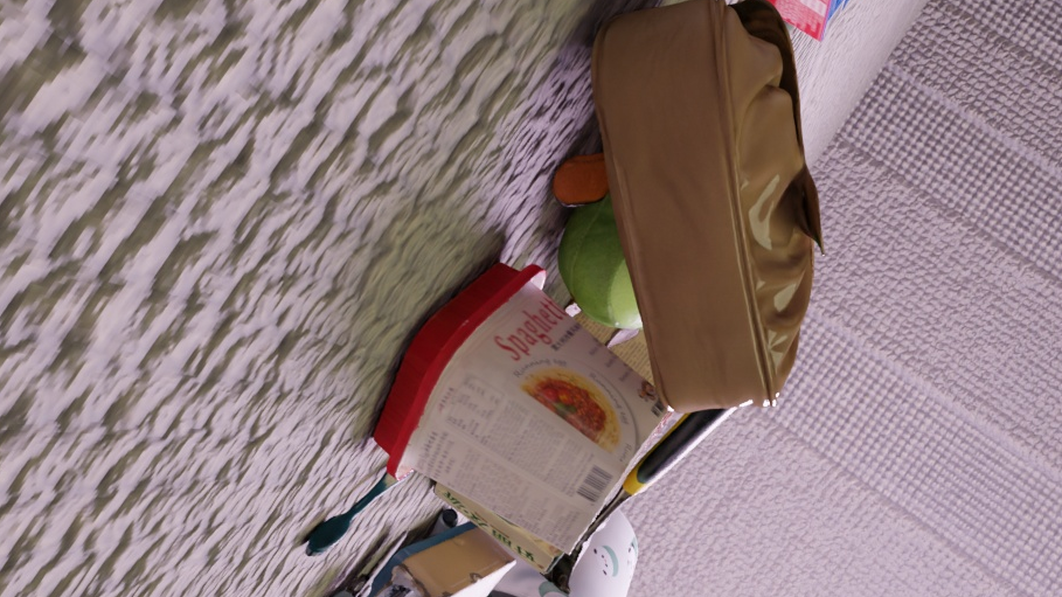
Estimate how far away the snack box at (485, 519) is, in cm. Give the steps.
Edges: (641, 330), (489, 536)
Real span: about 20.3 cm
Apparent span = sqrt((641 - 489)^2 + (536 - 330)^2) = 256 px
Focal length: about 1070 px
Depth = focal length * real span / apparent span = 1070 * 20.3 / 256 = 84.8 cm
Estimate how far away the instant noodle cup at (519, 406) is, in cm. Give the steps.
Edges: (541, 268), (396, 475)
Real span: about 13.7 cm
Apparent span = sqrt((541 - 396)^2 + (475 - 268)^2) = 253 px
Depth = focal length * real span / apparent span = 1070 * 13.7 / 253 = 57.9 cm
